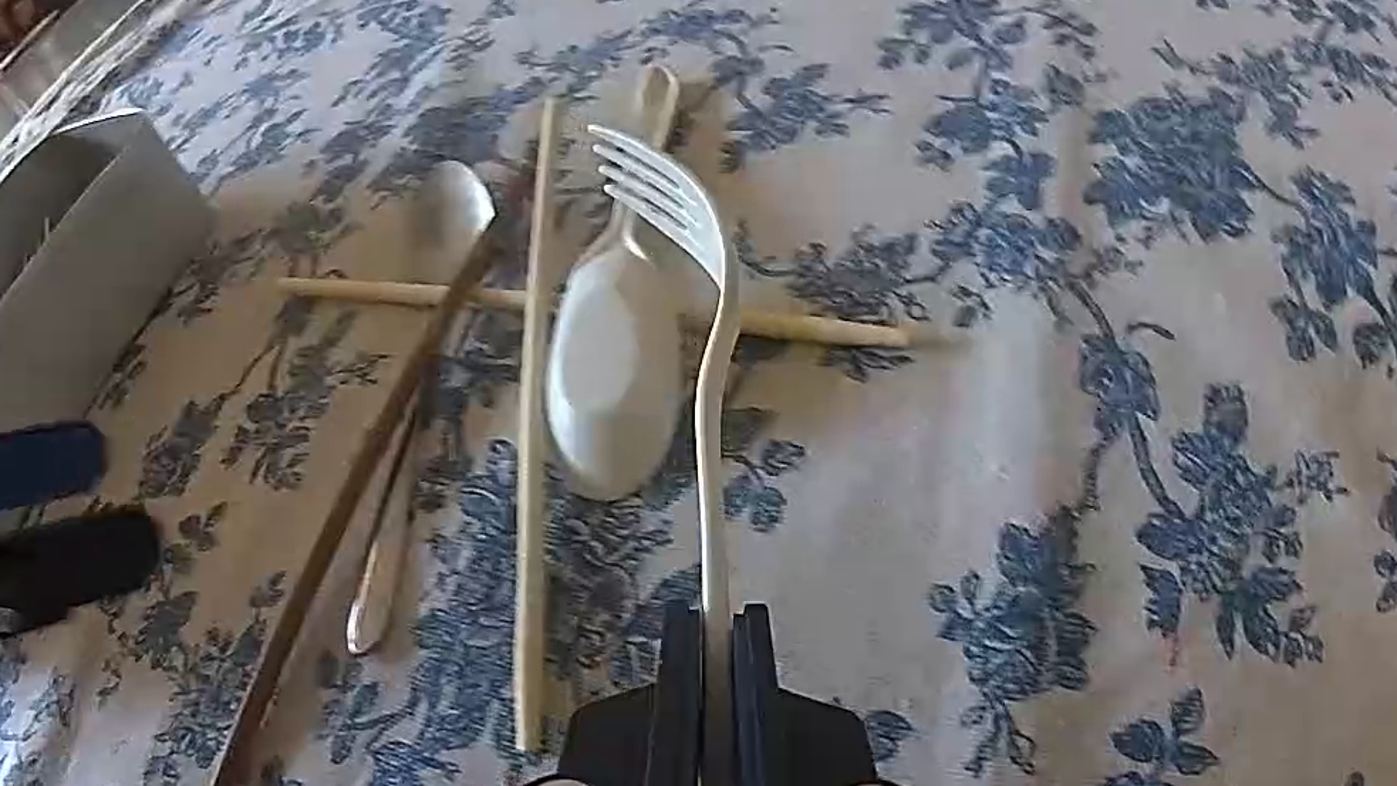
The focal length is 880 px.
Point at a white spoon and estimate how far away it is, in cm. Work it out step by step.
Position in the image: (613, 373)
Opposite edges: (550, 351), (680, 351)
Span in pixels = 680 - 550 = 130 px
Actual span ~ 2.8 cm
Depth = focal length * actual span / span in pixels = 880 * 2.8 / 130 = 19.0 cm
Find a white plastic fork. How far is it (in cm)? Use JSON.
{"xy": [644, 179], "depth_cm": 19.8}
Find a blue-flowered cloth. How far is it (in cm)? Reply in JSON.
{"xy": [1306, 520], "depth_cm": 14.1}
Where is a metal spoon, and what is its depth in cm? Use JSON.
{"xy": [454, 205], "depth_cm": 26.0}
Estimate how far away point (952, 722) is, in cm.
13.9
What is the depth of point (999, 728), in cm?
13.6
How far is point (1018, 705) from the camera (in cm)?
13.7
